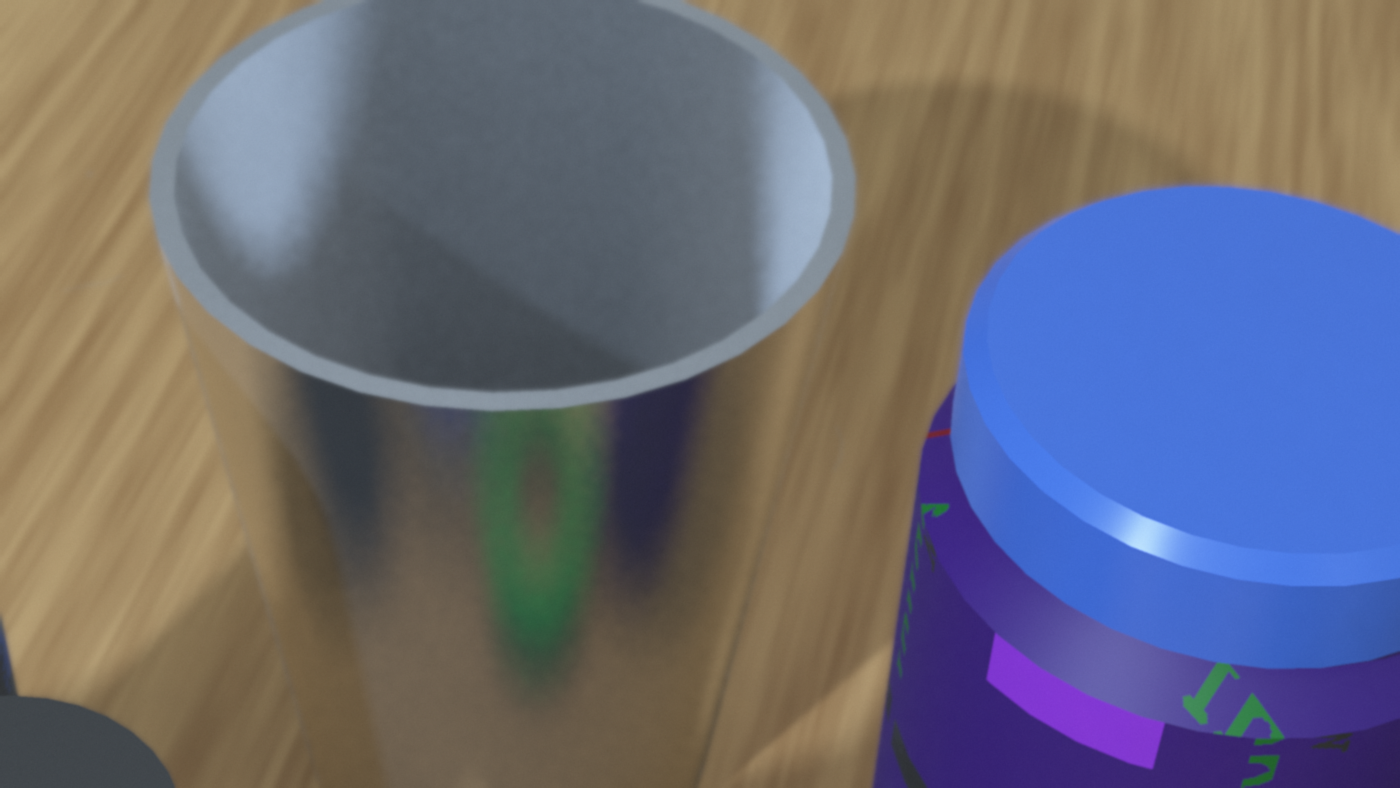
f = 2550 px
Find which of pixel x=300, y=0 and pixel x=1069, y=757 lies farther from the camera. Pixel x=300, y=0.
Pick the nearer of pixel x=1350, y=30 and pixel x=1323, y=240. Pixel x=1323, y=240.
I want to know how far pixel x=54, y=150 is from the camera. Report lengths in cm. 48.9 cm.
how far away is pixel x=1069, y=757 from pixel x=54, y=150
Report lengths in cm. 30.3 cm.
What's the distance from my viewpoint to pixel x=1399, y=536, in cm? 22.5 cm.
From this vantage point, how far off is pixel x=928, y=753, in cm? 26.3 cm.
